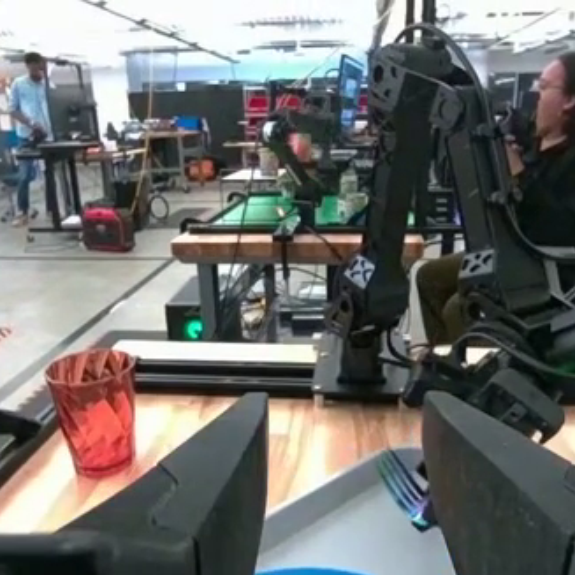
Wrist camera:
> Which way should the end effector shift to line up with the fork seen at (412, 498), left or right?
Right.
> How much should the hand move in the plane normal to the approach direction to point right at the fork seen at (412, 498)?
Right 3.6in, down 10.9in.
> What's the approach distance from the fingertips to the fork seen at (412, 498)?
~13.4in.
